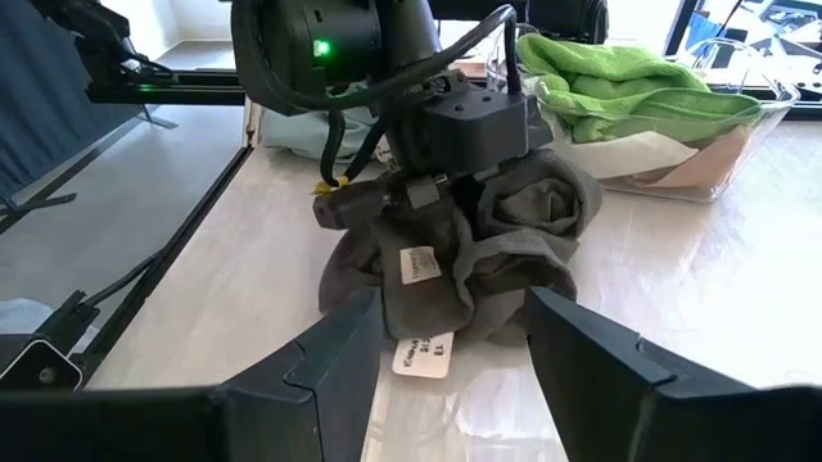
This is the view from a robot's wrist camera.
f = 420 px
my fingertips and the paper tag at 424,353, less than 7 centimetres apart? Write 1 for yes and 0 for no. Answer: 0
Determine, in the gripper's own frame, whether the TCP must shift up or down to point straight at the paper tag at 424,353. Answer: down
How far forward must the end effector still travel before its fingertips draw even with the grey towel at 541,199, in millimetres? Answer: 184 millimetres
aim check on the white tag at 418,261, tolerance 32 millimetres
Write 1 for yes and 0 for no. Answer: 0
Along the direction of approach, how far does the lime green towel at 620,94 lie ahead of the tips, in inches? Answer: 12.7 inches
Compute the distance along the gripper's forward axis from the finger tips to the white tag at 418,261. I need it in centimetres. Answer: 15.0 centimetres
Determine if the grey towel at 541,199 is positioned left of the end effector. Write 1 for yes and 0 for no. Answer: 0
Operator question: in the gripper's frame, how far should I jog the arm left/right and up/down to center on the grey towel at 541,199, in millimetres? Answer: right 74 millimetres and down 24 millimetres
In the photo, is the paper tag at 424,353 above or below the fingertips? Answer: below
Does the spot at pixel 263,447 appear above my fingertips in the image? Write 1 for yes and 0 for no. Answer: 0
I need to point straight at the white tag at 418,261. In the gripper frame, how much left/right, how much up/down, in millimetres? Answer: left 11 millimetres and down 55 millimetres
